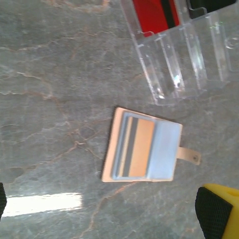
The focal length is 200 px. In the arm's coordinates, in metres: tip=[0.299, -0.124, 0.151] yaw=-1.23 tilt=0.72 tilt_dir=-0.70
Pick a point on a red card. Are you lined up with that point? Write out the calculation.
Red card: pixel (153, 12)
Going straight down, the gripper lands at: (22, 141)
Offset right in the picture ≈ 0.164 m
Offset up in the picture ≈ 0.155 m
Picture right, in the arm's axes = (cos(yaw), sin(yaw)) = (cos(-1.23), sin(-1.23)) = (0.334, -0.942)
Picture up, in the arm's axes = (-sin(yaw), cos(yaw)) = (0.942, 0.334)
Move = offset right · picture right + offset up · picture up = 0.164 · (0.334, -0.942) + 0.155 · (0.942, 0.334) = (0.201, -0.103) m
Goal = tip + move = (0.299, -0.124) + (0.201, -0.103) = (0.500, -0.227) m
Distance to move = √(0.201² + (-0.103)²) = 0.226 m
Lined up (within 0.02 m)? 0.226 ≥ 0.02, so no
